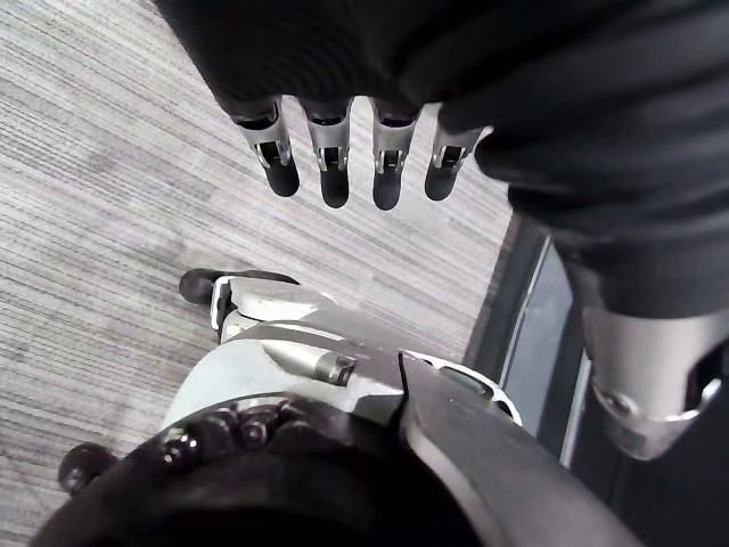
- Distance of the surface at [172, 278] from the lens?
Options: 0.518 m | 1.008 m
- 0.518 m
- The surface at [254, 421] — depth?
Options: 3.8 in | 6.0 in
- 3.8 in
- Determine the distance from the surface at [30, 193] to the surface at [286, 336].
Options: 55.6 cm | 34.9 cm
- 55.6 cm
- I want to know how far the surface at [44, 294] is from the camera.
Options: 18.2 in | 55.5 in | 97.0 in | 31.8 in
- 18.2 in
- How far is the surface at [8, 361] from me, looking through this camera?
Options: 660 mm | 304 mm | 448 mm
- 448 mm
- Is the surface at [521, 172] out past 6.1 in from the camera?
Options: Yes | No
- No
